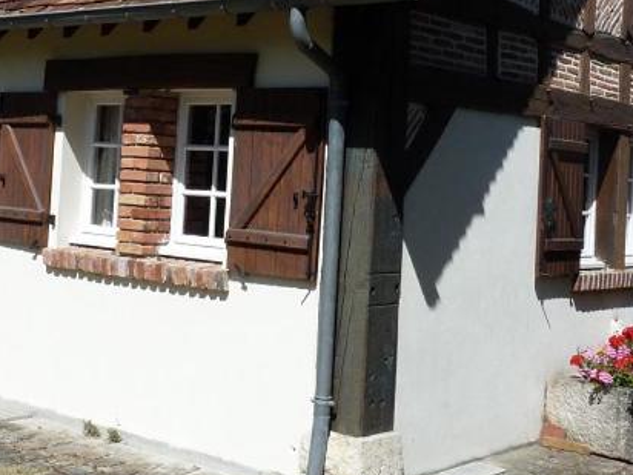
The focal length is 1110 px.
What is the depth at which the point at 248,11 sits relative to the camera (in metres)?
6.02

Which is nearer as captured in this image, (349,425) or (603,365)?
(349,425)

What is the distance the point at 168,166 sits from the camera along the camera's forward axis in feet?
23.1

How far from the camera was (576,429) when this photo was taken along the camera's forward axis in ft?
25.7

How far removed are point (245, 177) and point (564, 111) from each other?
268 cm

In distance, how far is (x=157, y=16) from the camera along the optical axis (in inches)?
247

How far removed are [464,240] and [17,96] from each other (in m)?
3.29

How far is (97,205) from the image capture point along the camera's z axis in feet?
25.4

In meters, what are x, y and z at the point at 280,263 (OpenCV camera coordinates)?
(-0.20, 0.14, 6.23)

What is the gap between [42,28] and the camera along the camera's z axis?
7.28 metres

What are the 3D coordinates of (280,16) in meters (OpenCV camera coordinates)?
(-0.21, -1.27, 6.31)

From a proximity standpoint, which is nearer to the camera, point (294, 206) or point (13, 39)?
point (294, 206)

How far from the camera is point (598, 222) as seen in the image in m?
8.99

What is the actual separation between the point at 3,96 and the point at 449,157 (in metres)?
3.29

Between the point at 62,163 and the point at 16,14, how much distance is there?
42.4 inches

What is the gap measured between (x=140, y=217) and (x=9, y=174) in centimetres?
136

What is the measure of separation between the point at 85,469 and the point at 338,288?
1771 millimetres

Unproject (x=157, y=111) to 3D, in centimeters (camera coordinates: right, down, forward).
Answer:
(-101, -80, 698)

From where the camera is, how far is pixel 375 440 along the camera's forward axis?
6133mm

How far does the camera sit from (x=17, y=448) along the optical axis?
21.8ft
